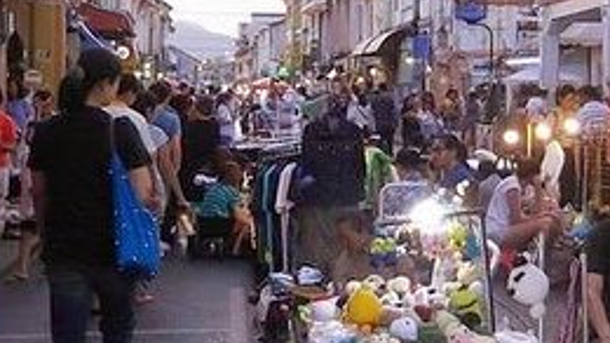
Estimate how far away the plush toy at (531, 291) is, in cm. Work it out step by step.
Edge pixels: (531, 263), (532, 317)
True size ≈ 25.5 cm
Size in pixels = √((532 - 531)² + (317 - 263)²) = 54 px
Focal length ≈ 1370 px
Distance from the camera = focal length · true size / size in pixels = 1370 · 25.5 / 54 = 646.9 cm
